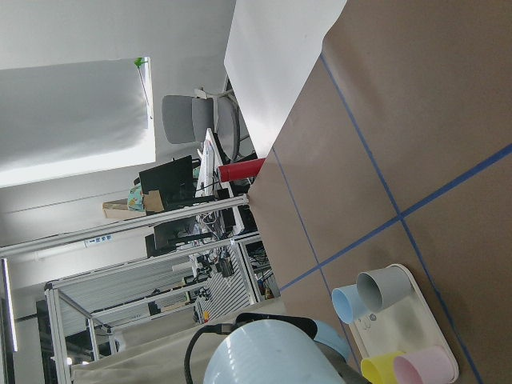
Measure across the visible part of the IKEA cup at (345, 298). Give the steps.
True size ≈ 6.8 cm
Edge pixels: (340, 287), (356, 318)
Size in pixels = √((356 - 340)² + (318 - 287)²) = 35 px
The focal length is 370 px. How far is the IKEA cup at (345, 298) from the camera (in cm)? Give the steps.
Distance = focal length × true size / size in pixels = 370 × 6.8 / 35 = 71.9 cm
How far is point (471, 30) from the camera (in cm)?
48.9
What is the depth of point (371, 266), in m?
0.81
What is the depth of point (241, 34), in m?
1.50
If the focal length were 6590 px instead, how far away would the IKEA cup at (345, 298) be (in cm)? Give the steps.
Distance = focal length × true size / size in pixels = 6590 × 6.8 / 35 = 1280.3 cm
